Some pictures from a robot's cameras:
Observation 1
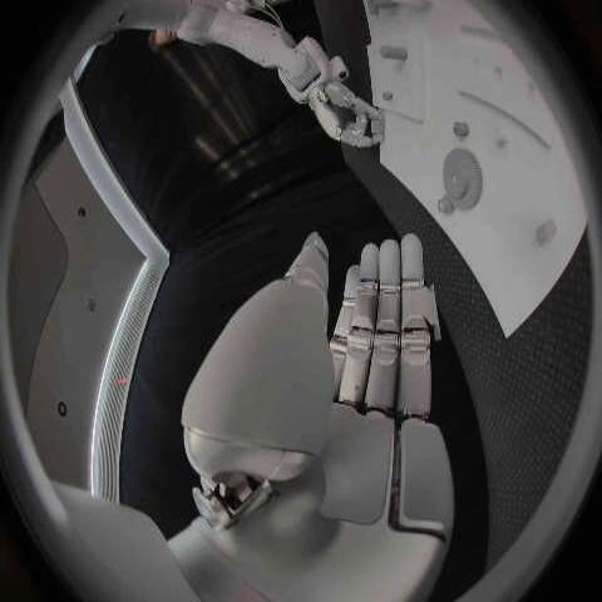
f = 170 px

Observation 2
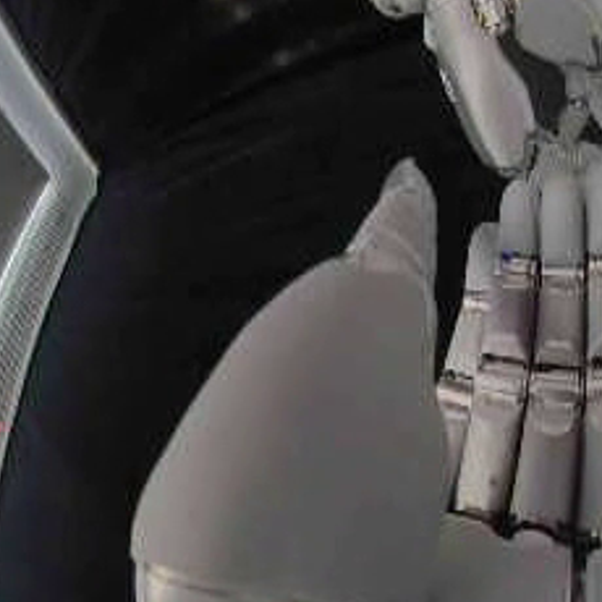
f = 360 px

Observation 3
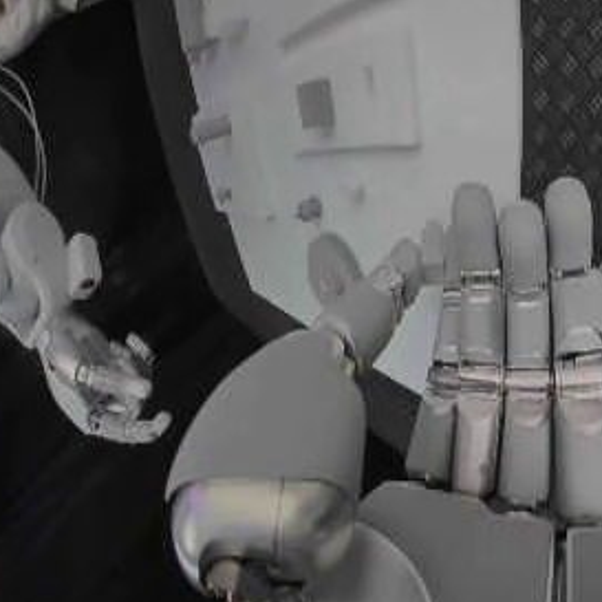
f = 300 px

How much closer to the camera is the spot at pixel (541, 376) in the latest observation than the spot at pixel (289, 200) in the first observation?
1157 mm
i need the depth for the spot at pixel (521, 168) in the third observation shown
104 mm
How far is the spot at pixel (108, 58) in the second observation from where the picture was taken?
1358 mm
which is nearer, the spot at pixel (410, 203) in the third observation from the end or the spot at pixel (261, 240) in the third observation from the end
the spot at pixel (410, 203) in the third observation from the end
